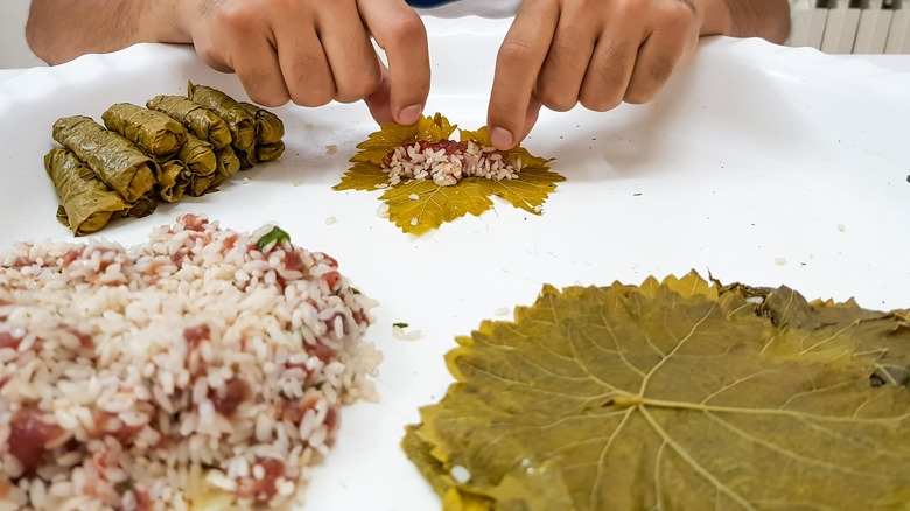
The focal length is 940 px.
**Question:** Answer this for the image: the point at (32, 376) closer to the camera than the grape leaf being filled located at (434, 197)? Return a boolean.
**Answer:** true

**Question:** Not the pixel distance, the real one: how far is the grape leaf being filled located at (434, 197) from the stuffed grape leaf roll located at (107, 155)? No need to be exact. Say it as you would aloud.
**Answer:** nineteen centimetres

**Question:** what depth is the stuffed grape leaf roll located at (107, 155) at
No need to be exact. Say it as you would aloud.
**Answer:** fifty-four centimetres

